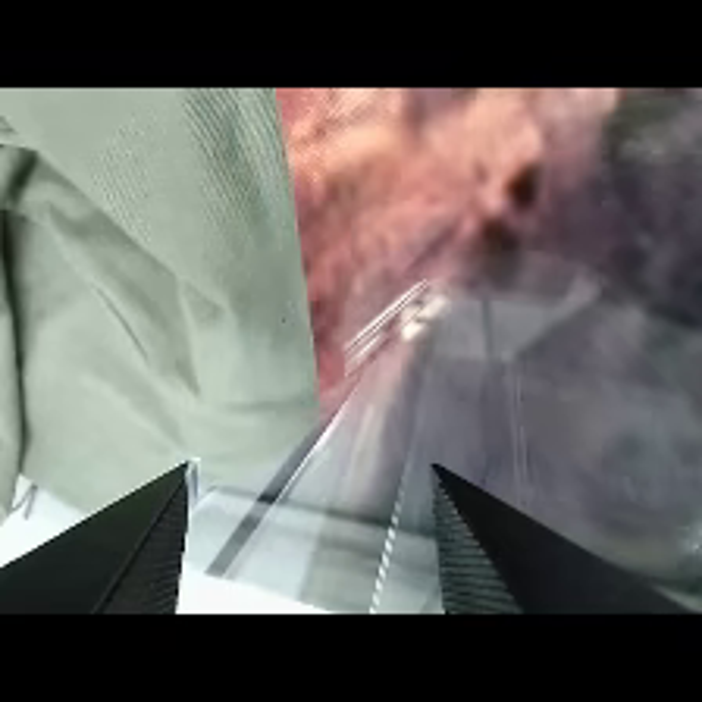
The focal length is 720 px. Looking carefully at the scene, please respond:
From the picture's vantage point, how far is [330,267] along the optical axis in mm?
187

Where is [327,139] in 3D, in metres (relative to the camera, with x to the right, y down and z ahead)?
(0.005, -0.059, 0.169)

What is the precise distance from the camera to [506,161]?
0.149 metres

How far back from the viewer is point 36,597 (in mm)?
129

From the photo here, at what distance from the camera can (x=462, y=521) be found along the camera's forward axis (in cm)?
17.3

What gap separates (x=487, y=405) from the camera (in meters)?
0.181

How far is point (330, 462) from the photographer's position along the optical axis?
22.2 centimetres

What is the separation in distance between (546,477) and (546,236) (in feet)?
0.209

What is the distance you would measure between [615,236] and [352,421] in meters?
0.090

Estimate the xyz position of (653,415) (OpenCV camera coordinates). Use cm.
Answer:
(7.7, 0.6, 15.9)

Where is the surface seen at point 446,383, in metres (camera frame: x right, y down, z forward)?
(0.036, -0.002, 0.184)

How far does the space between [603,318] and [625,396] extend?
1.9 cm

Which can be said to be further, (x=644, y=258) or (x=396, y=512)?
(x=396, y=512)

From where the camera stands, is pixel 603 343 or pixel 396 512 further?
pixel 396 512

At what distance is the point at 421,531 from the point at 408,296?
76 millimetres

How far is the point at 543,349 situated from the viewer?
16.5 cm

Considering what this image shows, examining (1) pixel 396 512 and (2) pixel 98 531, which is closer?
(2) pixel 98 531

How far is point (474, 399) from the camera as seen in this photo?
182mm

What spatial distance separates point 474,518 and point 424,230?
70 mm

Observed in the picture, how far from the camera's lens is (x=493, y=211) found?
15.6 cm

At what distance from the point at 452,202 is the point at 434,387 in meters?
0.049
